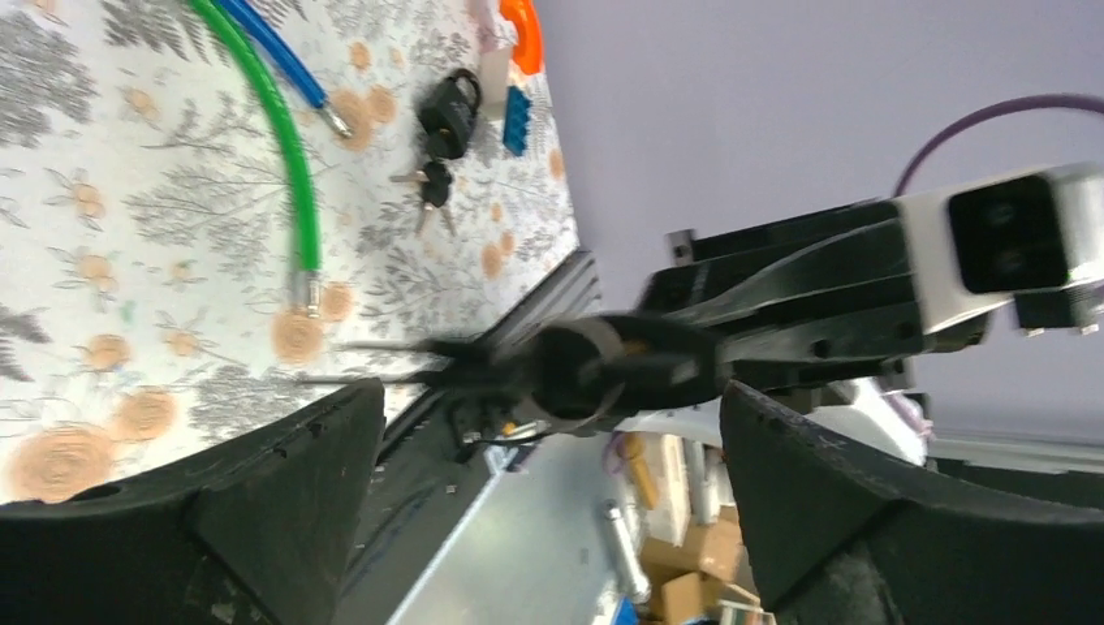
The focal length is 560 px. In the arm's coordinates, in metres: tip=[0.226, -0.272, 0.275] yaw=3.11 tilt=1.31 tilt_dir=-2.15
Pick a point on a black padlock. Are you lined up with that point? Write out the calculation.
Black padlock: pixel (449, 107)
Where the gripper would land, going straight down: (61, 378)
Offset right in the picture ≈ 0.257 m
Offset up in the picture ≈ 0.242 m
Picture right, in the arm's axes = (cos(yaw), sin(yaw)) = (cos(3.11), sin(3.11)) = (-1.000, 0.032)
Picture up, in the arm's axes = (-sin(yaw), cos(yaw)) = (-0.032, -1.000)
Move = offset right × picture right + offset up × picture up = 0.257 × (-1.000, 0.032) + 0.242 × (-0.032, -1.000) = (-0.265, -0.234) m
Goal = tip + move = (0.226, -0.272) + (-0.265, -0.234) = (-0.039, -0.506) m
Distance to move = √((-0.265)² + (-0.234)²) = 0.354 m
Lined up (within 0.02 m)? 0.354 ≥ 0.02, so no
